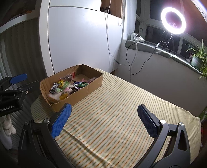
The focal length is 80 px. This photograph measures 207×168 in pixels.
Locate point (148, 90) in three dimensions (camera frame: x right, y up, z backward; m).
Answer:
(0.436, -0.087, -0.684)

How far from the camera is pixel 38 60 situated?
1.061ft

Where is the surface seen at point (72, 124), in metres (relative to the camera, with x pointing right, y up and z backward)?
(-0.098, -0.135, -0.210)

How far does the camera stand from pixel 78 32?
0.336 m

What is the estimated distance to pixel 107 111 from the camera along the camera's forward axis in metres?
0.268

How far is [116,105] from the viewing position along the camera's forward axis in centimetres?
29.2

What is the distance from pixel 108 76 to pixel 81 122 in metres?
0.304

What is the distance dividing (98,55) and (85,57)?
116 mm

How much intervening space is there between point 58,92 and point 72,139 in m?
0.174

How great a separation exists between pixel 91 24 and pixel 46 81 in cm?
38.5

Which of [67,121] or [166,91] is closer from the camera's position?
[67,121]

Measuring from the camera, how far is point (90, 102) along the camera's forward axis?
0.296m

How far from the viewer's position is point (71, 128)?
0.651 ft

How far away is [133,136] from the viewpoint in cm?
18.9

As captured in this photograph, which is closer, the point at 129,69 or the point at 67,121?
the point at 67,121

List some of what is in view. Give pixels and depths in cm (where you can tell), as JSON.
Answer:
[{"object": "white cabinet", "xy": [80, 38], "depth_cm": 36.7}, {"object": "shallow cardboard box", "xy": [89, 88], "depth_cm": 30.3}, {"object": "window sill", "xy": [149, 48]}, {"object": "potted plant", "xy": [196, 59]}, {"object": "ring light", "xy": [173, 20]}]

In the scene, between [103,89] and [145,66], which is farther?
[145,66]

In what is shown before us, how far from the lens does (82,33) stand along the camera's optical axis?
36.2 cm
